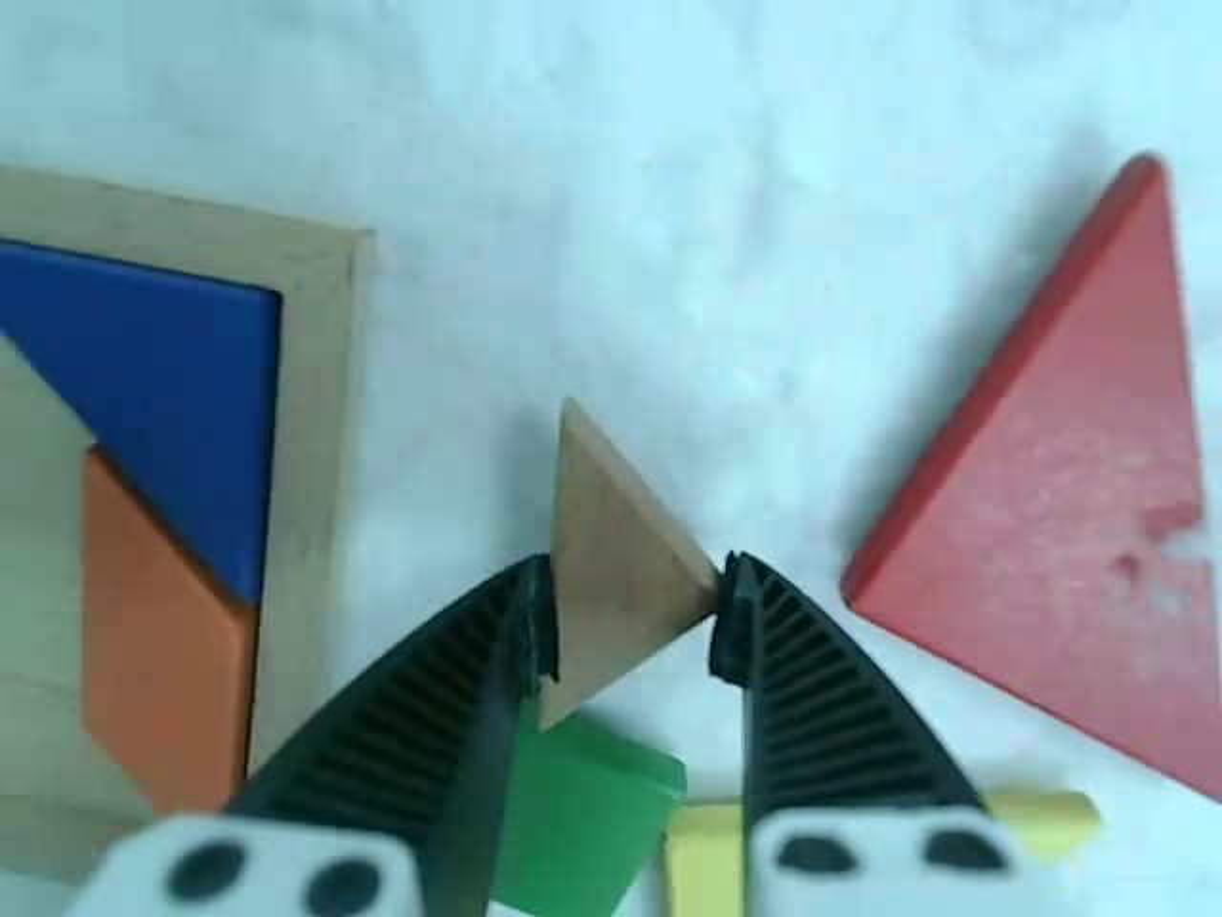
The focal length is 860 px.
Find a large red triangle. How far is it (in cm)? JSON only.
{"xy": [1020, 558], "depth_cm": 11.5}
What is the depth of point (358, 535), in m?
0.128
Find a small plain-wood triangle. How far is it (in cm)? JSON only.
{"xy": [663, 587], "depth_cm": 11.1}
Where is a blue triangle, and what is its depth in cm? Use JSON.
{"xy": [163, 358], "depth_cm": 11.2}
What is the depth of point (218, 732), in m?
0.132
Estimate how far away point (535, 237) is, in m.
0.111
